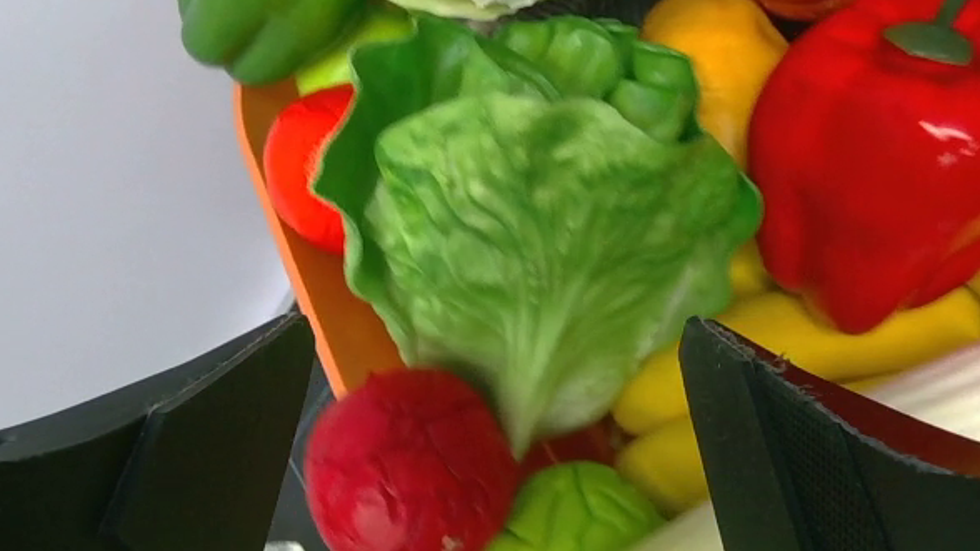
Is the red round fruit at x=409, y=465 positioned to the left or right of the gripper in this frame? Tell me briefly. Answer: For the red round fruit at x=409, y=465, it's left.
how far forward must the claw go to be level with the green lettuce at x=542, y=235
Measure in cm. Tell me briefly. Answer: Around 3.7 cm forward.
sideways offset the green lettuce at x=542, y=235 vs gripper
Measure in cm. Tell me briefly. Answer: For the green lettuce at x=542, y=235: 1.2 cm right.
